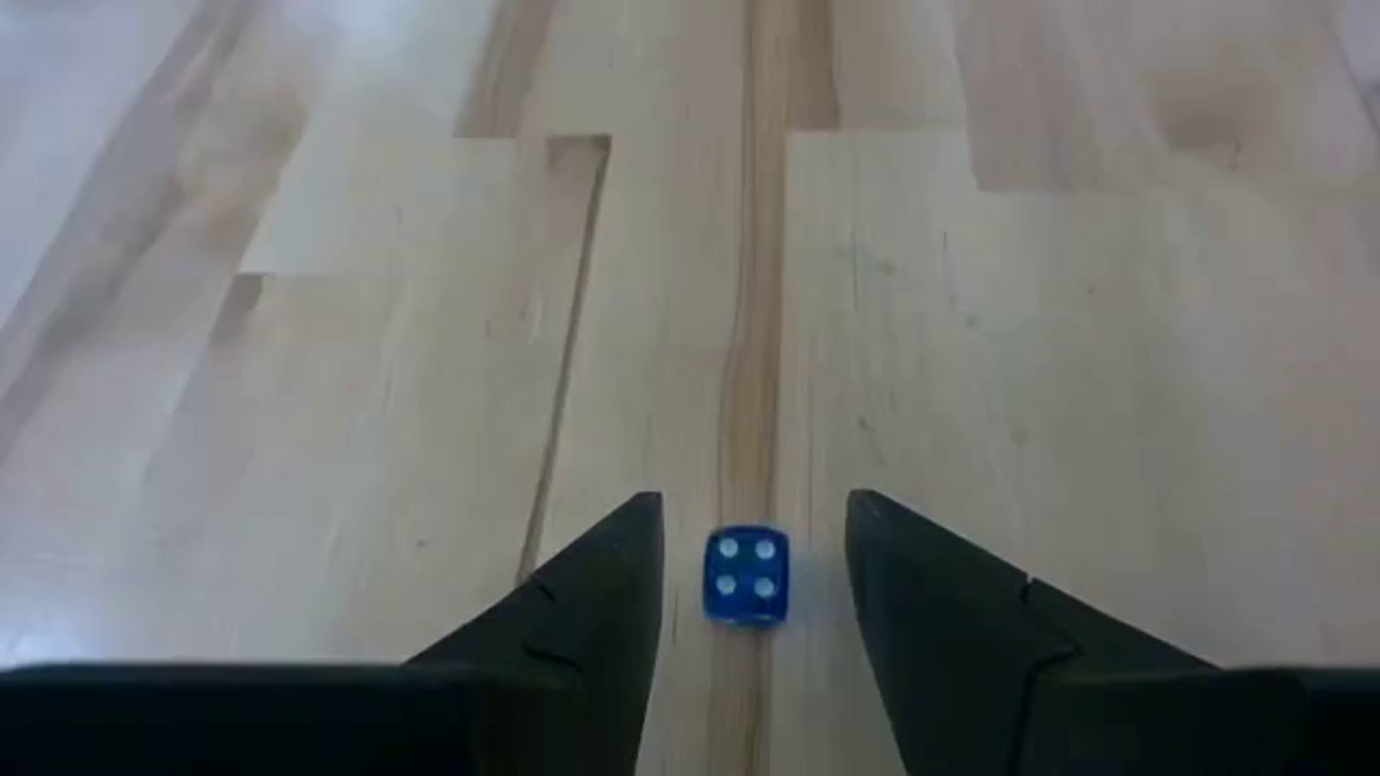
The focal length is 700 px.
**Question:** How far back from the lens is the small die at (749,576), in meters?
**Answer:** Approx. 0.116 m

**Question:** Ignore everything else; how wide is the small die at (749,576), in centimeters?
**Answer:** Approx. 1.4 cm

